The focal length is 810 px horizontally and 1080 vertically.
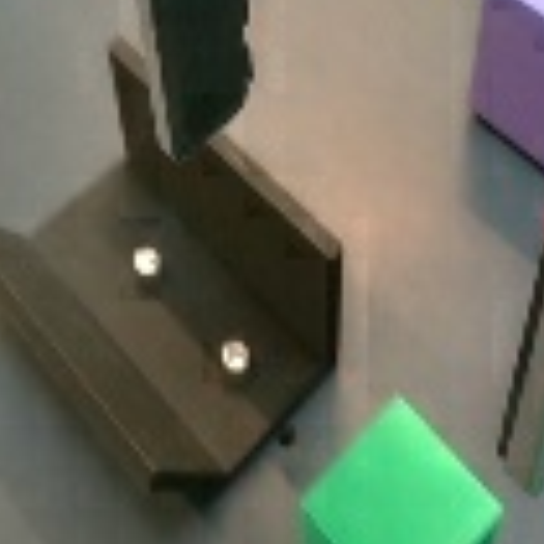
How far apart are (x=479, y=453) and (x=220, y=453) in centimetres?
9.2

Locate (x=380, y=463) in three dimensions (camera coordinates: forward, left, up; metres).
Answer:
(0.167, -0.023, -0.030)

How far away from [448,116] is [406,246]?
6.3cm

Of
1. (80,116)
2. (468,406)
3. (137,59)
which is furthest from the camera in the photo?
(80,116)

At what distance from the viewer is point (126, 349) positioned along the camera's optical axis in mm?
303

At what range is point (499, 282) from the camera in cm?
32.0

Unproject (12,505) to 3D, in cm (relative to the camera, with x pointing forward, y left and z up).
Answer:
(27.9, 9.0, -6.1)

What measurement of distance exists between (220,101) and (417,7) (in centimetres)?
27.6

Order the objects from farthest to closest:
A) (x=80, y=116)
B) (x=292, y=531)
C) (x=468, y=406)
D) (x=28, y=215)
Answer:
(x=80, y=116)
(x=28, y=215)
(x=468, y=406)
(x=292, y=531)

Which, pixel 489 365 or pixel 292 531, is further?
pixel 489 365

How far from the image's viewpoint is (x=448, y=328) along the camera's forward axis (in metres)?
0.31

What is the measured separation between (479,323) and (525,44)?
0.288ft

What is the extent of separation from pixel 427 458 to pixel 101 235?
0.20 metres

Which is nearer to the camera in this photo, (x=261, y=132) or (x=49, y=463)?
(x=49, y=463)

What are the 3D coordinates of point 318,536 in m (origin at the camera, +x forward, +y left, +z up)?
(0.162, -0.010, -0.041)

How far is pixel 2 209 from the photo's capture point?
35.2 centimetres

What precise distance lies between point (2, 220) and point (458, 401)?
0.20m

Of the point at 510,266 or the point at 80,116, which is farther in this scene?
the point at 80,116

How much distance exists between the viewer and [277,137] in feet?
1.21

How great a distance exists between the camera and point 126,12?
1.371 feet

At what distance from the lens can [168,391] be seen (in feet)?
0.96

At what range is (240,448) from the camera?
279mm

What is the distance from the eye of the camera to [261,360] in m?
0.30
